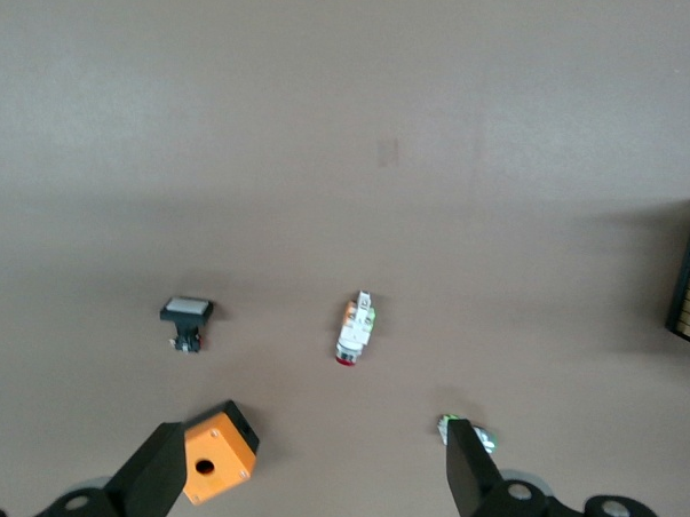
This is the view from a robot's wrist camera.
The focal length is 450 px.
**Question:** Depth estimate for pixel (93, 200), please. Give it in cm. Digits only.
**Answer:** 48.8

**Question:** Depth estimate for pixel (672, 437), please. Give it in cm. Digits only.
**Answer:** 54.6

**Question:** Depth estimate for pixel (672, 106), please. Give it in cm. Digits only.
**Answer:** 46.1

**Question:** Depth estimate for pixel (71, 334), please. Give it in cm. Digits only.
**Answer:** 52.3

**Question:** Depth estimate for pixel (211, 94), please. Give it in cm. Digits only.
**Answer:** 46.2

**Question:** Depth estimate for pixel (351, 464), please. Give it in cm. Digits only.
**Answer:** 55.9

